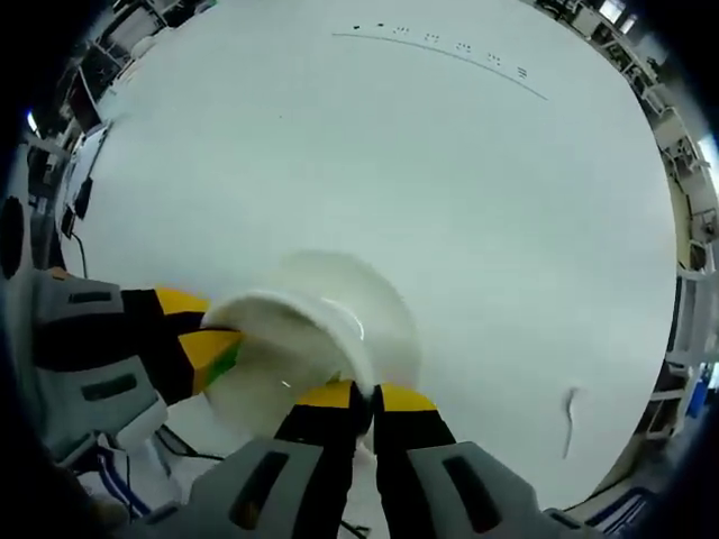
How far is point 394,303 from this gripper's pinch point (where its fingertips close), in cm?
5.5

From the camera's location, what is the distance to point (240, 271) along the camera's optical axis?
181mm

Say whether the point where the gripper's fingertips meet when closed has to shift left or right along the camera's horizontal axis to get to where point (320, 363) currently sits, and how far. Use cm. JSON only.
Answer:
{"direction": "left", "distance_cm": 3.7}

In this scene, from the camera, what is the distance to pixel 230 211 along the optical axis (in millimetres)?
185

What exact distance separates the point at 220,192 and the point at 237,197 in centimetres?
2.4

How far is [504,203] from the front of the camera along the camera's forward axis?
0.556 feet

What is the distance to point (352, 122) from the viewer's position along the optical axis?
0.597ft

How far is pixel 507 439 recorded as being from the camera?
156 millimetres

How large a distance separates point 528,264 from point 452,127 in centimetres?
13.8

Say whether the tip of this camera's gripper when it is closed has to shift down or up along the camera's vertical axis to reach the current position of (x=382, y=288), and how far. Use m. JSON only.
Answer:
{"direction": "up", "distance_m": 0.043}

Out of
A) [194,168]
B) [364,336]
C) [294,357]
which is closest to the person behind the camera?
[294,357]

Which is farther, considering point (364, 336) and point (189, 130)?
point (189, 130)

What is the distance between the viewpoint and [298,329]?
127 mm

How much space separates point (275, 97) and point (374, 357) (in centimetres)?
27.2

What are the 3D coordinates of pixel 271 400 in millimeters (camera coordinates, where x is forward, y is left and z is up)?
(120, 57, -78)

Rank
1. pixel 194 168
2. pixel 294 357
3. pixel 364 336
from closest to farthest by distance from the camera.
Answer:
pixel 294 357, pixel 364 336, pixel 194 168

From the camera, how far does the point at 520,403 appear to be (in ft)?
0.52

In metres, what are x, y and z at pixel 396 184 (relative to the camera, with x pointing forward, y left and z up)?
(0.176, -0.024, 0.068)

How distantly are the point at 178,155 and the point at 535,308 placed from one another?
0.41 meters

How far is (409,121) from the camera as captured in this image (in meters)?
0.18

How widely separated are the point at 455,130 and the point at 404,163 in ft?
0.20

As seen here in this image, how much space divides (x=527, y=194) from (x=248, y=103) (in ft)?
0.99

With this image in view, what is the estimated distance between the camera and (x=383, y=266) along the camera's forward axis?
174 millimetres

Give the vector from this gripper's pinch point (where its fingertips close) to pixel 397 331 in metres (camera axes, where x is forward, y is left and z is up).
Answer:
(0.043, -0.012, 0.011)

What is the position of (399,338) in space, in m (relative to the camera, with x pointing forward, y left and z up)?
(0.170, -0.025, -0.050)

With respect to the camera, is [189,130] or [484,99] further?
[189,130]

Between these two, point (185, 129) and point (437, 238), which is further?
point (185, 129)
